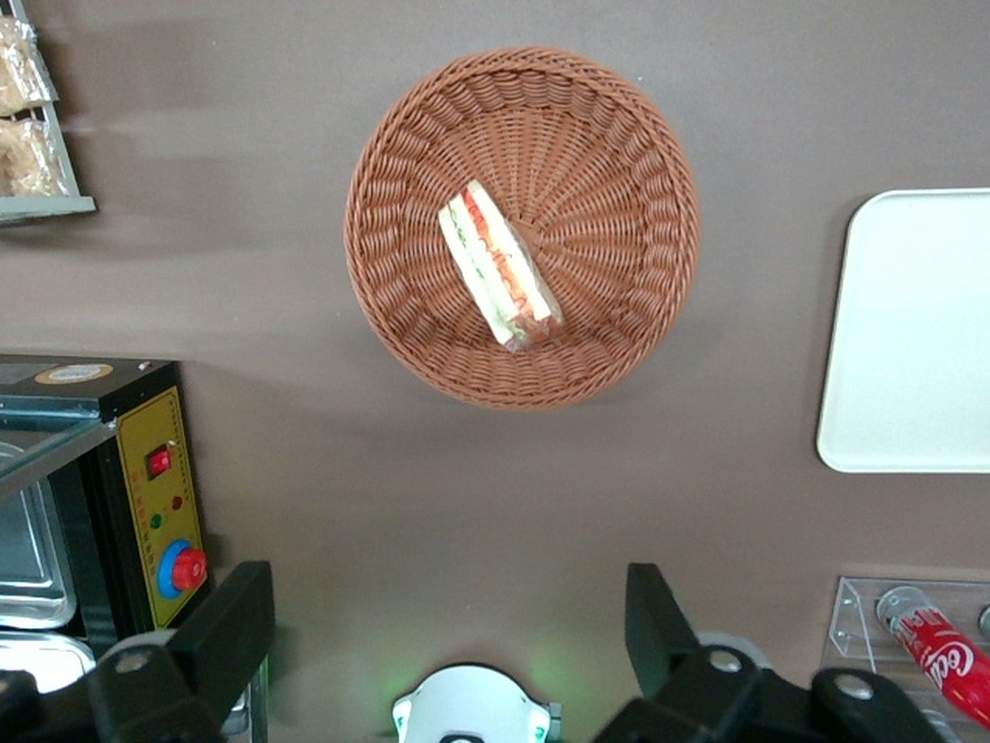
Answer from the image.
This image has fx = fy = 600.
Is the sandwich seen at (495, 265) within 4 cm of the gripper's line of approach? Format: JSON Answer: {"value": false}
What is the depth value of the basket seen at (619, 184)? Answer in cm. Format: JSON Answer: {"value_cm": 51.5}
Check: the basket seen at (619, 184) lies to the left of the end effector? Format: JSON Answer: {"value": false}
After a 60 cm push forward along its pointing axis, is the end effector still shy of the sandwich seen at (495, 265)? Format: JSON Answer: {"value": false}
